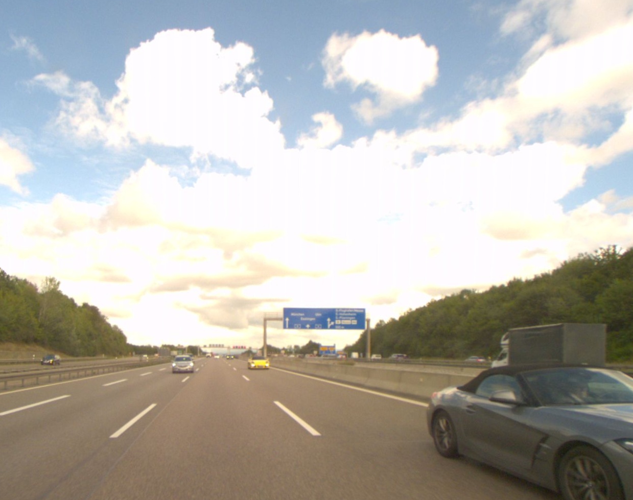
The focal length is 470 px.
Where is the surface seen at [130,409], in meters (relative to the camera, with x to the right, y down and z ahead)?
(-5.59, 4.64, 12.47)

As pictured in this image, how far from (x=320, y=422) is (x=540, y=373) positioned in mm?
23775

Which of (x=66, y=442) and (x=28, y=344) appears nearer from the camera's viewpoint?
(x=66, y=442)

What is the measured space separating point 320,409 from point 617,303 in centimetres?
6777

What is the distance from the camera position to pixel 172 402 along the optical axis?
564 inches

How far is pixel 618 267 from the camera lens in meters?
82.7

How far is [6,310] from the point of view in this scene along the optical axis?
59.5m

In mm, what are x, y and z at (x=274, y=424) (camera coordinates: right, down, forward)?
(-1038, 4068, 10463)

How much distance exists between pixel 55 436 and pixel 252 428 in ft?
13.9

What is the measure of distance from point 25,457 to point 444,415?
6.56m

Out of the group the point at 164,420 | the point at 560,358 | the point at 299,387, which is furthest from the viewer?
the point at 560,358

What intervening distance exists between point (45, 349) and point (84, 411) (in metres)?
67.7

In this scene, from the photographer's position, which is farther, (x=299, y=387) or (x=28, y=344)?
(x=28, y=344)

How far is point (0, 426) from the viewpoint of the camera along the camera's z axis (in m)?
9.05

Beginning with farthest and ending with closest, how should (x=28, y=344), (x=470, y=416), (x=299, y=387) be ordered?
(x=28, y=344) > (x=299, y=387) > (x=470, y=416)

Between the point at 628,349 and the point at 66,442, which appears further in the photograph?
the point at 628,349

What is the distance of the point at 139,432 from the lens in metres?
8.67

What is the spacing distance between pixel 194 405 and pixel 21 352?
57874mm

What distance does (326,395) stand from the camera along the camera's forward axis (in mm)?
18187

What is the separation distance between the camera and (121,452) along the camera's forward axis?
6831mm

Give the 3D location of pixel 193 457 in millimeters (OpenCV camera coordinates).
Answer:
(-2021, 3368, 6916)

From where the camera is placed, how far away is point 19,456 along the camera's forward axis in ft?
20.8

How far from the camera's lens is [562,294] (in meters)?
81.9
